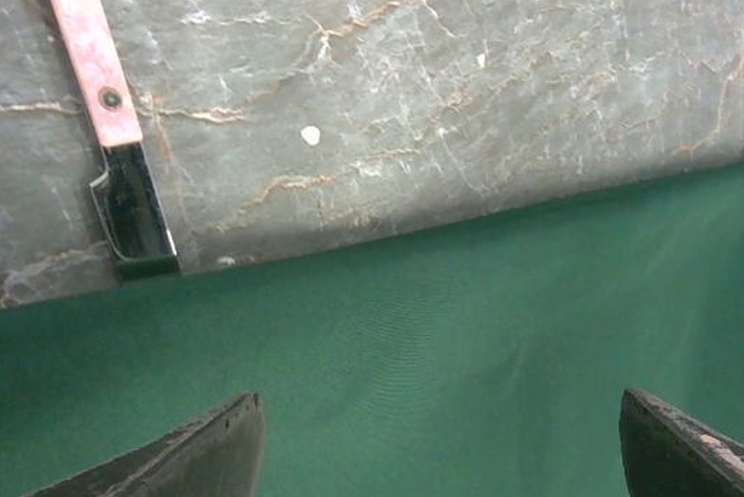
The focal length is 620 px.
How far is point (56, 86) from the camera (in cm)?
16.5
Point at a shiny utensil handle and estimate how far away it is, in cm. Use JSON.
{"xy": [78, 9], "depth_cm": 16.4}
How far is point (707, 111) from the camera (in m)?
0.45
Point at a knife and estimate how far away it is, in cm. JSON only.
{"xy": [124, 200], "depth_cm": 17.9}
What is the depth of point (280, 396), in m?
0.22
